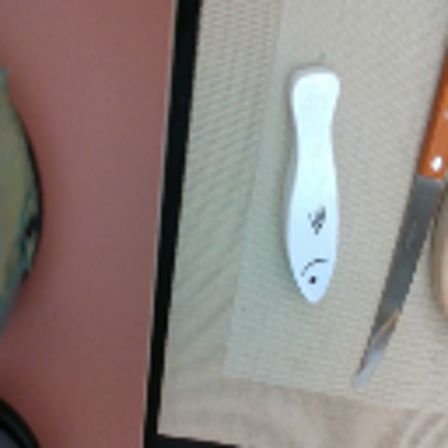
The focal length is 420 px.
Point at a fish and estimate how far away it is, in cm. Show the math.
Pixel: (313, 183)
Opposite edges: (288, 185), (334, 185)
Size in the image = 334 - 288 = 46 px
Actual size: about 2.8 cm
Depth = focal length * actual size / size in the image = 420 * 2.8 / 46 = 25.6 cm
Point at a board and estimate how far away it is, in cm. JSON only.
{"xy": [264, 211], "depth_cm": 27.8}
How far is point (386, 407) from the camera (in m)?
0.320
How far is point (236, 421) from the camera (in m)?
0.331
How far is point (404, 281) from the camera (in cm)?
28.8
